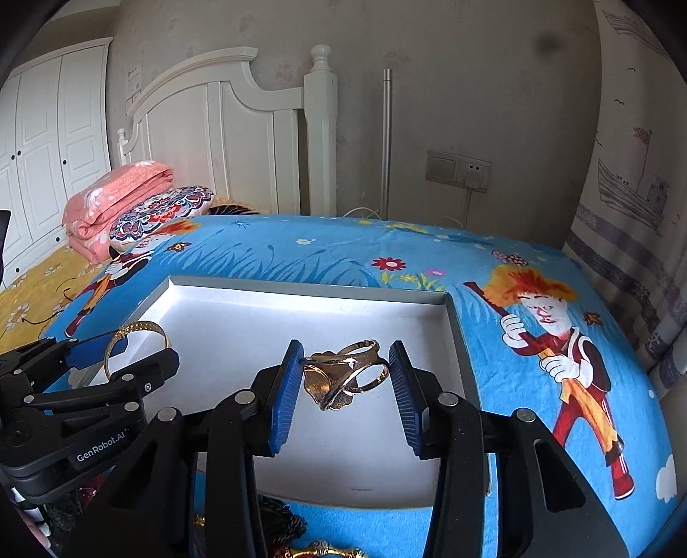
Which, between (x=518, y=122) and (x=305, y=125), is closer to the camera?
(x=518, y=122)

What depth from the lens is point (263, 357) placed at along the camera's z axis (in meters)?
0.201

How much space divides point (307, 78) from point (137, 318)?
0.703 m

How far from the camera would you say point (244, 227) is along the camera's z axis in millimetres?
407

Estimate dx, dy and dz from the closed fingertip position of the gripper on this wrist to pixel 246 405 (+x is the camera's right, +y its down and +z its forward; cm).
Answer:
(-3.1, 0.0, -6.0)

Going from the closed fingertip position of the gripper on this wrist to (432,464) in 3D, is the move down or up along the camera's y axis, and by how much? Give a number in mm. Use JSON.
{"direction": "down", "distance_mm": 75}

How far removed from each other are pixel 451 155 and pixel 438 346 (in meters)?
0.597

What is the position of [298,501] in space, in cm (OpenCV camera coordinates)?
(-2.6, 12.0, 10.8)

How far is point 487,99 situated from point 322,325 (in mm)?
684

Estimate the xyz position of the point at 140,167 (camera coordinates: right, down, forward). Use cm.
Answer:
(-89.1, -50.5, 80.8)

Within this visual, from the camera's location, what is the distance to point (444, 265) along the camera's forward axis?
32.6 centimetres

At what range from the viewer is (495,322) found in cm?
23.7

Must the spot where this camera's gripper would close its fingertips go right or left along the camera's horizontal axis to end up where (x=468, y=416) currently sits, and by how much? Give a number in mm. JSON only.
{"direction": "right", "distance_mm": 34}

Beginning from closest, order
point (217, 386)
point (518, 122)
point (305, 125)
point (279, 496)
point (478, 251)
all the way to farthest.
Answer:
point (279, 496)
point (217, 386)
point (478, 251)
point (518, 122)
point (305, 125)

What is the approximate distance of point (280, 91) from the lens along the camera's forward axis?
2.050ft

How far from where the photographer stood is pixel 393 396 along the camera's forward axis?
0.174 meters

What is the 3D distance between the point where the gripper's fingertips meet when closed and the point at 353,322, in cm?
10.1

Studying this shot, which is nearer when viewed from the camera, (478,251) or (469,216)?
(478,251)

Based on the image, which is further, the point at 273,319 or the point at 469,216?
the point at 469,216

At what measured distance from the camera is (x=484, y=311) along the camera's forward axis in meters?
0.250

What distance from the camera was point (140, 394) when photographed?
0.308 ft

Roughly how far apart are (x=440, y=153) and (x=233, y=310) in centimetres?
64.4

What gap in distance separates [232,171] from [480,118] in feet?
2.720

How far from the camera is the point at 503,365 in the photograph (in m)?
0.191

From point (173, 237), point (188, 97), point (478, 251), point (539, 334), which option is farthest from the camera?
point (188, 97)

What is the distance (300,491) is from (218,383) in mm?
104

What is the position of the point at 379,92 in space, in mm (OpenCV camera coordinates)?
(94, -525, 583)
